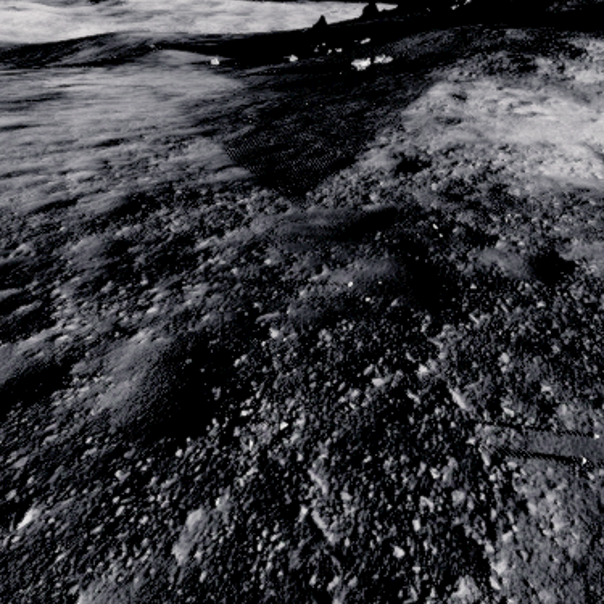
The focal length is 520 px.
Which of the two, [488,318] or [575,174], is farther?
[575,174]

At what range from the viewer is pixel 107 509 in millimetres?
2434

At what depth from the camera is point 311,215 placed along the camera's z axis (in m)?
6.07

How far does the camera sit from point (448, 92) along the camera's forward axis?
12.8 m

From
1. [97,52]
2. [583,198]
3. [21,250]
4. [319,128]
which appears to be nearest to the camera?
[21,250]

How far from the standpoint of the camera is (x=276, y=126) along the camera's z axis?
36.4 ft

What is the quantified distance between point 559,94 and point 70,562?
16090 mm

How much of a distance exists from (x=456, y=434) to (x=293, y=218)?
148 inches

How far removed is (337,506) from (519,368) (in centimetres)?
150

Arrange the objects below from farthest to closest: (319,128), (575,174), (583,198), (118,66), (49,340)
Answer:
(118,66), (319,128), (575,174), (583,198), (49,340)

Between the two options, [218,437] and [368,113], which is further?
[368,113]

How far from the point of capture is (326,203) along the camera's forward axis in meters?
6.44

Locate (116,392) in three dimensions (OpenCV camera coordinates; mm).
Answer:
(-1103, 507, 3178)

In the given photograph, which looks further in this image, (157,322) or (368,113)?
(368,113)

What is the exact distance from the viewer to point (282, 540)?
7.41 ft

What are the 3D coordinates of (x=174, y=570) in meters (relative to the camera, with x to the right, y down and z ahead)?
(-0.49, 1.01, 2.17)

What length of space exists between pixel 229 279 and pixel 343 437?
85.0 inches

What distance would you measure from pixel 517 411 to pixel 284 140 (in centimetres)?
792

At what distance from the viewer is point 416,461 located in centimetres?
260

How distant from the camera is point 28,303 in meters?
4.21

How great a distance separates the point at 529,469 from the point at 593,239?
3435 millimetres

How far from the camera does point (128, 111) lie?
13.2 metres

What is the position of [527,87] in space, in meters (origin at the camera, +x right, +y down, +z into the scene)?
(6.71, -6.42, 14.55)
